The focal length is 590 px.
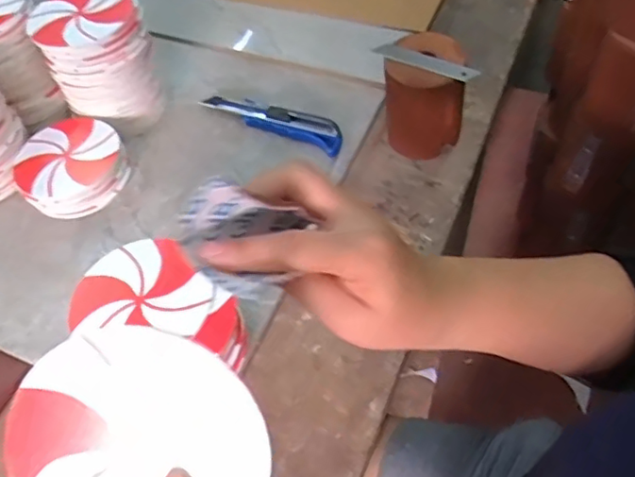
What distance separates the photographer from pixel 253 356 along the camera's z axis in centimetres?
49.8

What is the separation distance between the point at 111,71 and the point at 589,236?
0.52 m

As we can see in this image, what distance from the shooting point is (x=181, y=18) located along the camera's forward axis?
0.73 metres

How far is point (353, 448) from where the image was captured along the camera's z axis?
45.5 centimetres

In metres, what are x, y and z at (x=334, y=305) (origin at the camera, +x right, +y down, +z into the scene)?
(0.008, 0.031, 0.277)

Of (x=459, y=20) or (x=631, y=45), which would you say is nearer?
(x=631, y=45)

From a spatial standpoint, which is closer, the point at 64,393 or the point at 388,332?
the point at 64,393

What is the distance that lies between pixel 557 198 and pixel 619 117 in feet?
0.43

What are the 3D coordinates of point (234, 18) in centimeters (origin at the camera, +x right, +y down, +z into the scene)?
(-10.4, -27.7, 72.7)

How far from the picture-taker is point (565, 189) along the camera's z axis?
23.07 inches

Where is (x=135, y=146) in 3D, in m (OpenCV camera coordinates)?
(-0.190, -0.097, 0.620)

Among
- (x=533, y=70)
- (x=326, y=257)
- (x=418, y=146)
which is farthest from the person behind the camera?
(x=533, y=70)

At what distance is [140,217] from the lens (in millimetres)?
576

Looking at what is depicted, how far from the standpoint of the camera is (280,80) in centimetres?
65.4

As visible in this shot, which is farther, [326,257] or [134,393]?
[326,257]

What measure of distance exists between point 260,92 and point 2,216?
0.944 ft

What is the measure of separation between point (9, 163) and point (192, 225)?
41.4 centimetres

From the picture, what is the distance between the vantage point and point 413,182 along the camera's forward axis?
58.2 cm

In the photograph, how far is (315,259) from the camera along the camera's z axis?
25.6 centimetres

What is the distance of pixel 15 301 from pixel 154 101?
239 millimetres

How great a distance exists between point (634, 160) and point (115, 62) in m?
0.49

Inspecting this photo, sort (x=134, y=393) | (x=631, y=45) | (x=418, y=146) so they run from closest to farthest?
(x=134, y=393) < (x=631, y=45) < (x=418, y=146)

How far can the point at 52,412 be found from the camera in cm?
23.5
